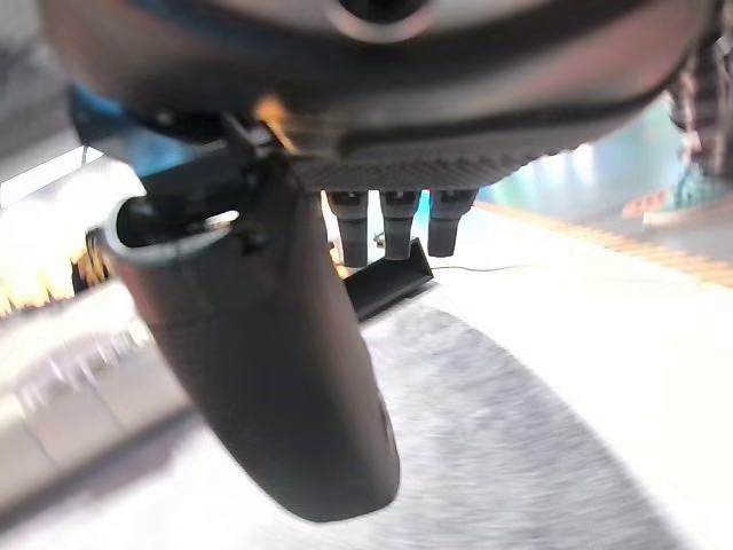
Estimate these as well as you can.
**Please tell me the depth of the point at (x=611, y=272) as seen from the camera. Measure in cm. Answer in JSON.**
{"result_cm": 81.1}

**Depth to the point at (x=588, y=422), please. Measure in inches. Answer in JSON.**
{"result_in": 20.2}

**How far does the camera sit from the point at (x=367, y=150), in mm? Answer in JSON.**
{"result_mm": 54}

